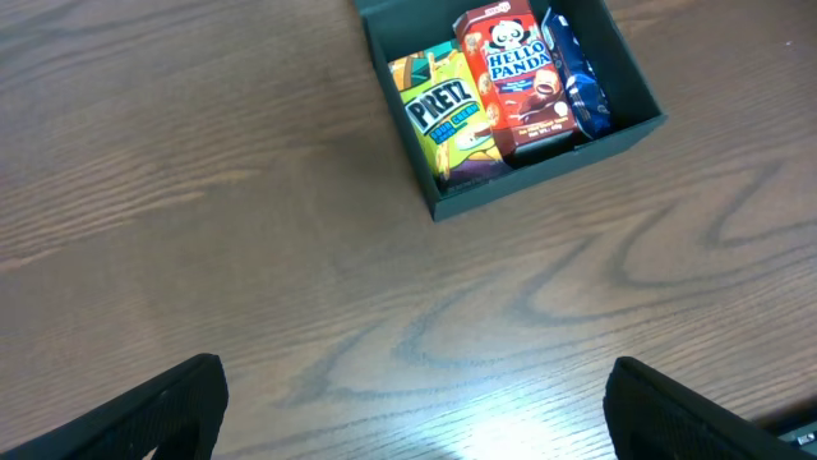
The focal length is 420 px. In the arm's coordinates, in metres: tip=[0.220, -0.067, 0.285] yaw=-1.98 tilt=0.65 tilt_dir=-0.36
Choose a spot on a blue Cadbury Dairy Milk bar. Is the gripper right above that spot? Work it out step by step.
Blue Cadbury Dairy Milk bar: at (585, 95)
Spot straight below the gripper: (423, 329)
Offset right in the image ~ 0.148 m
Offset up in the image ~ 0.212 m
Image right, in the arm's axes = (cos(yaw), sin(yaw)) = (cos(-1.98), sin(-1.98)) = (-0.398, -0.917)
Image up, in the arm's axes = (-sin(yaw), cos(yaw)) = (0.917, -0.398)
Move = offset right * image right + offset up * image up = 0.148 * (-0.398, -0.917) + 0.212 * (0.917, -0.398) = (0.136, -0.220) m
New position = tip + move = (0.220, -0.067) + (0.136, -0.220) = (0.356, -0.287) m
Distance to move = sqrt(0.136**2 + (-0.220)**2) = 0.259 m
Lined up (within 0.02 m)? 0.259 >= 0.02, so no
